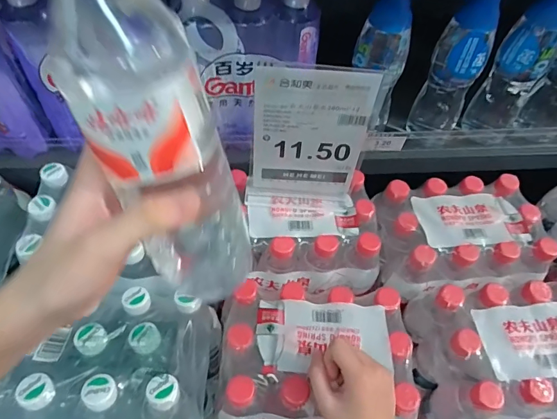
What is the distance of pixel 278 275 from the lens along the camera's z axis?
1.972ft

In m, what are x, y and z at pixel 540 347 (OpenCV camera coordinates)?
(0.317, 0.166, 0.501)

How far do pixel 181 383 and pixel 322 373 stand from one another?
150 millimetres

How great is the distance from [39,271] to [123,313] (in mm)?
285

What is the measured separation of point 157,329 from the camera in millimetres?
471

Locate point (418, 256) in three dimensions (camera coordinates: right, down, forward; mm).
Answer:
(193, 65, 570)

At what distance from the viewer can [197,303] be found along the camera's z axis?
1.655 feet

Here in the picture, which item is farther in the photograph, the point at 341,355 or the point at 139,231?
the point at 341,355

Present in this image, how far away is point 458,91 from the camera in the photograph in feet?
1.972

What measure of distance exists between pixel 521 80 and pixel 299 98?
34.4cm

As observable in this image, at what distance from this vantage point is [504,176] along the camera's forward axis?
0.669 m

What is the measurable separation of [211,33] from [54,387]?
1.373 ft

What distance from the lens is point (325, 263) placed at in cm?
62.5

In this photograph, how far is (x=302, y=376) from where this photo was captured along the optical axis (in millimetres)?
461

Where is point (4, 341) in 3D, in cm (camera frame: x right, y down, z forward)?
(-14.5, 7.0, 21.9)

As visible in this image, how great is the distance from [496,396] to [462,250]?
7.58 inches

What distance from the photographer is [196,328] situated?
0.491 meters

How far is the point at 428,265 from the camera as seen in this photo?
1.834 feet

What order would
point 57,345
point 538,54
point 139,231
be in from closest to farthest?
point 139,231 → point 57,345 → point 538,54

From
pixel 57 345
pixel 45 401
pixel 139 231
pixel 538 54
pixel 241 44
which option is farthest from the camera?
pixel 538 54

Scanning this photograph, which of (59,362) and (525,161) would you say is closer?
(59,362)

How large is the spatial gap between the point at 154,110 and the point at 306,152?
36.5 centimetres

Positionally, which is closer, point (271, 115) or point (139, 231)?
point (139, 231)
